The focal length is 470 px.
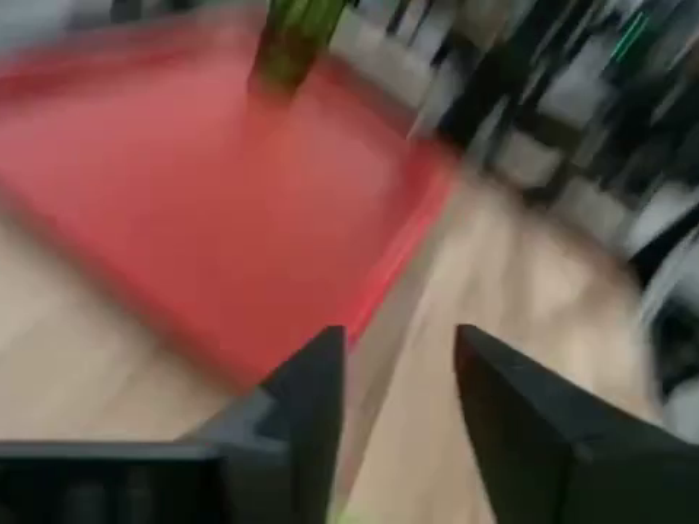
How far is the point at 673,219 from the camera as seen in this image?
0.69 m

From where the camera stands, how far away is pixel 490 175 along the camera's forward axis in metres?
0.74

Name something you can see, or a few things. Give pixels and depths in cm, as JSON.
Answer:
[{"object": "cup", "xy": [299, 35], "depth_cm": 54.3}]

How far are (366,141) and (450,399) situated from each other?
359mm

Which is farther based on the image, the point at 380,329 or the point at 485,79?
the point at 485,79

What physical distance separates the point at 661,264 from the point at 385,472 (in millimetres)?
601

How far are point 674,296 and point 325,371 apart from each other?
2.765 feet

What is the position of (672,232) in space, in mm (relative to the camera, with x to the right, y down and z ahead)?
(486, -45, 691)

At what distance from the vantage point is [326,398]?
0.244ft

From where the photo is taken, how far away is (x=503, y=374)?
0.08 m

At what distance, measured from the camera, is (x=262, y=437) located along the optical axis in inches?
2.27

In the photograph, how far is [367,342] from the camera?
401 mm

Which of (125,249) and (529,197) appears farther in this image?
(529,197)

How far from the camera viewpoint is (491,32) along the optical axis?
2.093 feet

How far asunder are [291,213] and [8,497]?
0.43m

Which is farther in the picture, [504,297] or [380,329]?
[504,297]

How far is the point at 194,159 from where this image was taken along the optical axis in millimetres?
442

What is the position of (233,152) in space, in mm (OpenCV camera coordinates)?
(-116, -110, 477)
